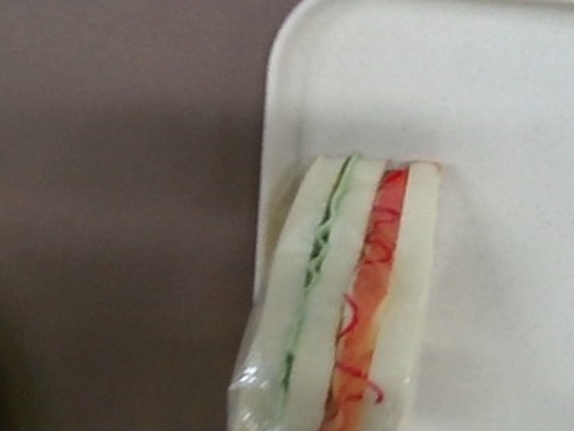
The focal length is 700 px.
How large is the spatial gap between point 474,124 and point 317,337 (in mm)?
94

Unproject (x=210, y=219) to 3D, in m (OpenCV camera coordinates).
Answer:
(-0.030, 0.002, 0.277)

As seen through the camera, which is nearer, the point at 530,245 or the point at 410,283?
the point at 410,283

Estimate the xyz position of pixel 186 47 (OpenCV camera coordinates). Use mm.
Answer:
(-36, -61, 263)

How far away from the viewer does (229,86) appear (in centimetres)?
26.3

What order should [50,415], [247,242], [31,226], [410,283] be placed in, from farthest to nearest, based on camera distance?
[50,415] → [31,226] → [247,242] → [410,283]

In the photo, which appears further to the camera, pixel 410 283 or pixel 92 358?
pixel 92 358

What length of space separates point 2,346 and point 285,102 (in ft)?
0.569

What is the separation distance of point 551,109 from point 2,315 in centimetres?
24.2

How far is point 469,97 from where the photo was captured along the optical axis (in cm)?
24.0

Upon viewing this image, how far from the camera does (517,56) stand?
234 millimetres

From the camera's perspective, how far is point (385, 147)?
0.251 m

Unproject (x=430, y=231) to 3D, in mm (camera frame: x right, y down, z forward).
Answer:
(48, 6, 233)

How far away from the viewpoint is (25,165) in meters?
0.290

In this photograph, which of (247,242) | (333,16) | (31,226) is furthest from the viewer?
(31,226)

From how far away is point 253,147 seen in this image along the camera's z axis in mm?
266

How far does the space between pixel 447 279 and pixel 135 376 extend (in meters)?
0.143

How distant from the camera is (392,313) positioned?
217 millimetres

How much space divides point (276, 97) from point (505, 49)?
0.261 feet

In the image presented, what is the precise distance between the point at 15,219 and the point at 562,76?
0.727ft

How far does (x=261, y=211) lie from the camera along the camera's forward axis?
0.856 ft

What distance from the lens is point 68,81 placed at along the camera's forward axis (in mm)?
277

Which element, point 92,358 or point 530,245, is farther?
point 92,358
